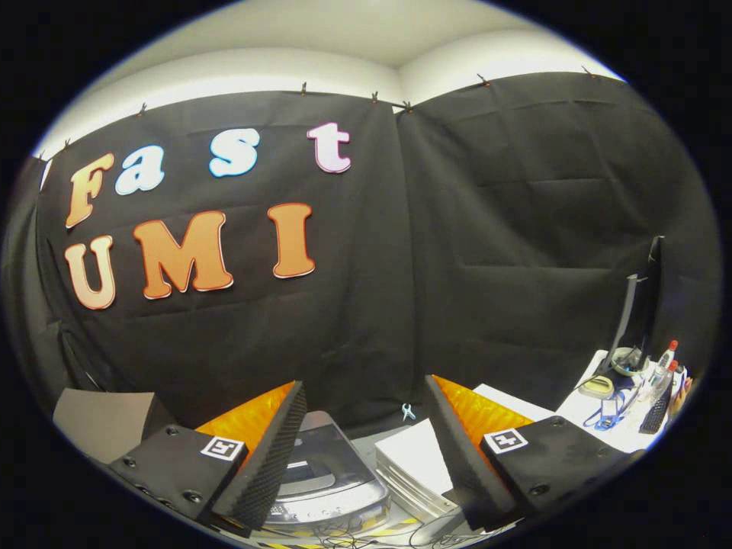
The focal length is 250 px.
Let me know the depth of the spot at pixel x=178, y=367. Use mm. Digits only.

768

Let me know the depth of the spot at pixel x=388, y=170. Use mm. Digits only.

1081

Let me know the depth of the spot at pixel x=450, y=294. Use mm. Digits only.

1060

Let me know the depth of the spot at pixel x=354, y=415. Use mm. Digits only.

1196

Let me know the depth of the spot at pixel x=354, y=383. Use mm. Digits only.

1162

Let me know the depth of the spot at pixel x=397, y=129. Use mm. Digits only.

1095

